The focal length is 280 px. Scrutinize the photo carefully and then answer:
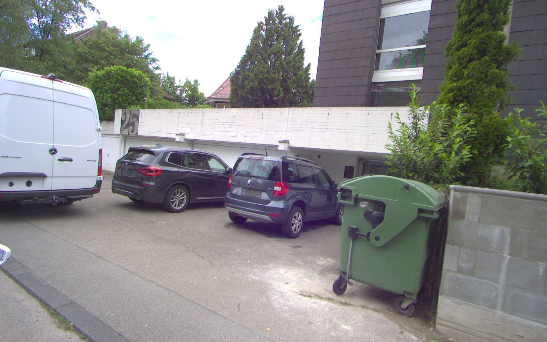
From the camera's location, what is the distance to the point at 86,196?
19.1 ft

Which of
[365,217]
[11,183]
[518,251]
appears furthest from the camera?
[11,183]

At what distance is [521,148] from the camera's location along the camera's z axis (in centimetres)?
379

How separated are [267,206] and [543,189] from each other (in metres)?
4.15

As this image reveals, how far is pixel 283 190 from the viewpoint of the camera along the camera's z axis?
18.3ft

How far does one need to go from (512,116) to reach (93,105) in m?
7.39

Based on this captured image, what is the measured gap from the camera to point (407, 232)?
9.64 feet

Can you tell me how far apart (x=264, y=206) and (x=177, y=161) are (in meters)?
3.01

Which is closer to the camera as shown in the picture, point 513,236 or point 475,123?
point 513,236

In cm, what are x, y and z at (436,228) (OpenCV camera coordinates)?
(184, 55, 320)

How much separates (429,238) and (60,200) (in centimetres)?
627

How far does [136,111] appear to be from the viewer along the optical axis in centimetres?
1455

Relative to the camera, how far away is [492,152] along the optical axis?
421 cm

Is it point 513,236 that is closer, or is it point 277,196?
point 513,236

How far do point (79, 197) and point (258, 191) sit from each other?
356cm

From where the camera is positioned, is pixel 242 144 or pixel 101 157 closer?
pixel 101 157

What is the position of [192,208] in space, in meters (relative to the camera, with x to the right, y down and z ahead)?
(-2.45, 0.85, 8.39)

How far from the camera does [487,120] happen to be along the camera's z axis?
418 centimetres

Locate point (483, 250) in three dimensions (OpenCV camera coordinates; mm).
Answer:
(1958, 644, 2637)

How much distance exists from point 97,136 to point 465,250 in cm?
670

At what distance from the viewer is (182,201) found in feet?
24.5

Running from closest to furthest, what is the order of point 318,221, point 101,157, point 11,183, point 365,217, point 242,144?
point 365,217, point 11,183, point 101,157, point 318,221, point 242,144

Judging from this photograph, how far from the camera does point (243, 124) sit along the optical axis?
10.9 meters
